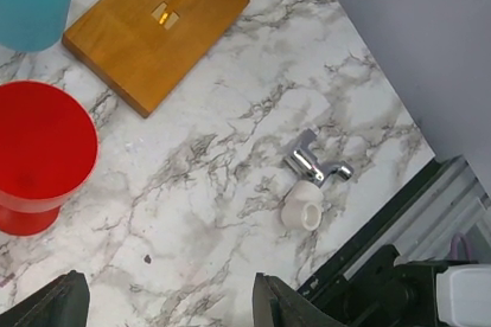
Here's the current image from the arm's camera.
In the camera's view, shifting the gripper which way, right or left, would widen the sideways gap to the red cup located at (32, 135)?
right
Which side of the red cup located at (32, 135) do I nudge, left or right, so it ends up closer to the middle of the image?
left
